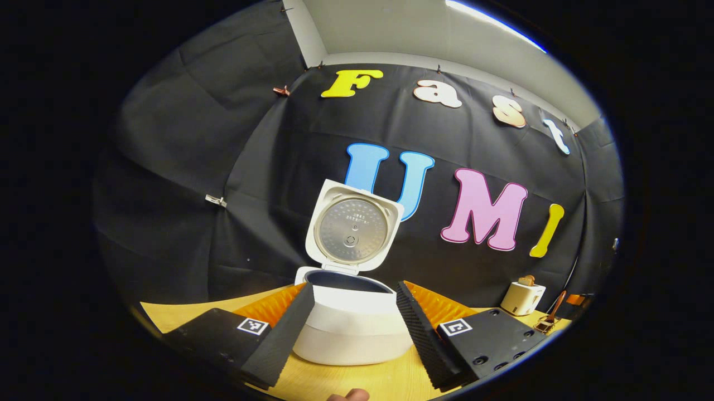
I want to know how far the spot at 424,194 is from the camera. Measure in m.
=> ~0.61 m
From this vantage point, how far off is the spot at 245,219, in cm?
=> ~66 cm
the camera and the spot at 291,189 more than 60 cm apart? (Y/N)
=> Y
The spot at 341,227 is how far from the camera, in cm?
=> ~48 cm
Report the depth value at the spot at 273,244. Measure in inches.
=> ~28 in
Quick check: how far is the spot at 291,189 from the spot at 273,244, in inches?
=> ~11 in
